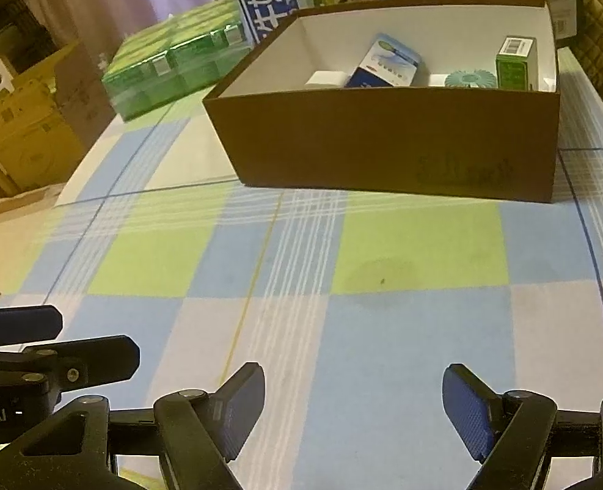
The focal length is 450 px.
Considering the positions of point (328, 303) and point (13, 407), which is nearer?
point (13, 407)

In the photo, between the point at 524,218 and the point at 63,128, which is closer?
the point at 524,218

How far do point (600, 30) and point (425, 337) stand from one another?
685 mm

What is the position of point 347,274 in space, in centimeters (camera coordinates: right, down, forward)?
(4.0, 2.5, 39.1)

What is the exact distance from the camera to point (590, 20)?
1.982 ft

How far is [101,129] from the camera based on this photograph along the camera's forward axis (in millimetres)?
1388

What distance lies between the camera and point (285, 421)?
0.313 meters

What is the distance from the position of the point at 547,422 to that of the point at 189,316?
0.374m

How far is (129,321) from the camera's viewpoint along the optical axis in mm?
434

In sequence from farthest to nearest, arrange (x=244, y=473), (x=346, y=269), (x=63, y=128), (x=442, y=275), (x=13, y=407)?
(x=63, y=128)
(x=346, y=269)
(x=442, y=275)
(x=244, y=473)
(x=13, y=407)

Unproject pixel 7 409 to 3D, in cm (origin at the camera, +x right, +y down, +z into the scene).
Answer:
(-8.7, 4.5, 10.6)

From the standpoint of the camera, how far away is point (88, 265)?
1.712 ft

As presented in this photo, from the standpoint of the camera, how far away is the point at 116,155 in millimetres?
698

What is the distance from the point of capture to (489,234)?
0.373 metres

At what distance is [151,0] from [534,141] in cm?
176.0

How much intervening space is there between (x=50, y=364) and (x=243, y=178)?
0.396 metres

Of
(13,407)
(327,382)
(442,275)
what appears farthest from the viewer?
(442,275)

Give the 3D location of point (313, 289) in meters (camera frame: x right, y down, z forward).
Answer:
(0.010, 0.038, 0.391)

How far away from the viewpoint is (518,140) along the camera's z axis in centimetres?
33.8

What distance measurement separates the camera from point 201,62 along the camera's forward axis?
0.725m

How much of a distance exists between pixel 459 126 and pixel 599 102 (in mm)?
258

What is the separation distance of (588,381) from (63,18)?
2237mm
